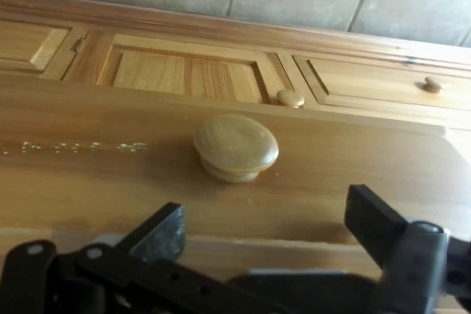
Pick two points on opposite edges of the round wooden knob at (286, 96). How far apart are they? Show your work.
Physical span ≈ 4.4 cm
Edges: (277, 94), (304, 102)
Apparent span = sqrt((304 - 277)^2 + (102 - 94)^2) = 28 px
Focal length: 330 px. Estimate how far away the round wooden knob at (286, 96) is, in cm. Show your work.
Distance from the camera = focal length * physical span / apparent span = 330 * 4.4 / 28 = 51.9 cm
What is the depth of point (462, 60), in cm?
77.9
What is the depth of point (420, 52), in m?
0.774
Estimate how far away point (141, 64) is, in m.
0.570
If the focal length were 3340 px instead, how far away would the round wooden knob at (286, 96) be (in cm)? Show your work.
Distance from the camera = focal length * physical span / apparent span = 3340 * 4.4 / 28 = 524.9 cm
